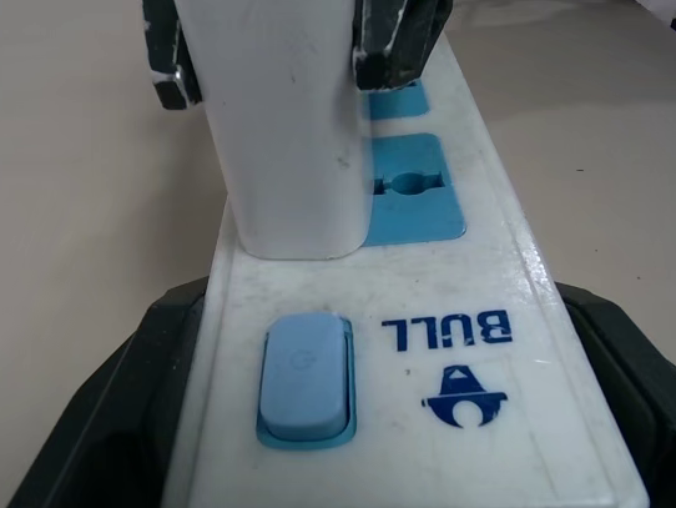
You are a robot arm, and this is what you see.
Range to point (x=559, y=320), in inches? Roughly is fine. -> 3 in.
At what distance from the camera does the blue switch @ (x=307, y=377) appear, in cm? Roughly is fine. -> Approximately 6 cm.
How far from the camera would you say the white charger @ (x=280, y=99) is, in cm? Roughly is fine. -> That's 6 cm.
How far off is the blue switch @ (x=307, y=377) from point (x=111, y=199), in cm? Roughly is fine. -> Best guess: 11 cm.
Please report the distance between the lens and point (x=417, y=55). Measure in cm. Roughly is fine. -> Roughly 7 cm from the viewpoint.
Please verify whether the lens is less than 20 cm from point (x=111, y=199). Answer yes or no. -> yes
